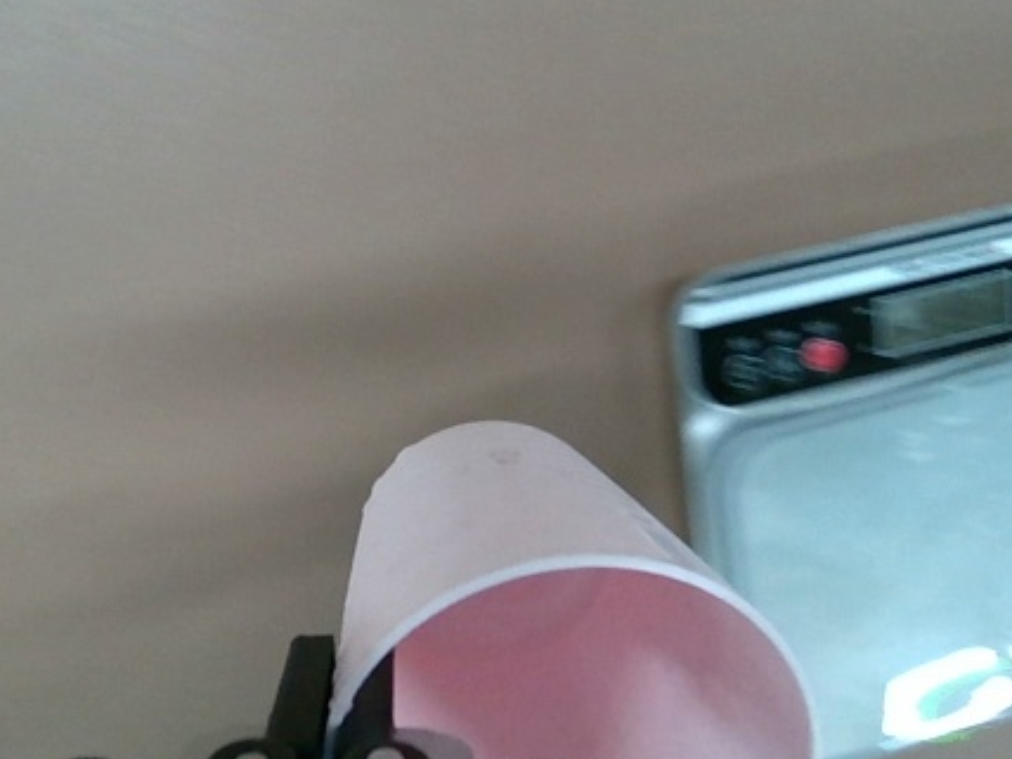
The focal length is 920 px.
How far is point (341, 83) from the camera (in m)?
0.29
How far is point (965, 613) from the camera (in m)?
0.34
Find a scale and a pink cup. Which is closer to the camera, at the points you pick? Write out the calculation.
Scale: pixel (887, 407), depth ≈ 31.6 cm
Pink cup: pixel (556, 632), depth ≈ 20.8 cm
Comparison: 20.8 < 31.6
Answer: pink cup
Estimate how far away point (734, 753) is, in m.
0.15
